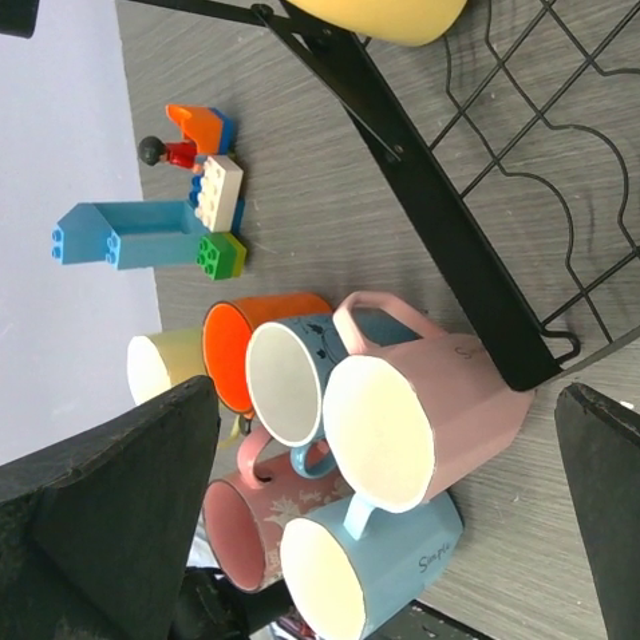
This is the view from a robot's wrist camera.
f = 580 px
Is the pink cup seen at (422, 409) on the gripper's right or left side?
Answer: right
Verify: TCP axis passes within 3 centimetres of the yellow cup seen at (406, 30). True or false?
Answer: True.
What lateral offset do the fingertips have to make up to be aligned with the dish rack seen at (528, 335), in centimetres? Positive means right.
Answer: +7.5
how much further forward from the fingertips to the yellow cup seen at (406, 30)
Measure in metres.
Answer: 0.249
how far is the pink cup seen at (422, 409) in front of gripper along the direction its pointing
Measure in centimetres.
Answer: 6.4
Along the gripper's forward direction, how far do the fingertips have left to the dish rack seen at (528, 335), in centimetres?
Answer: 11.6
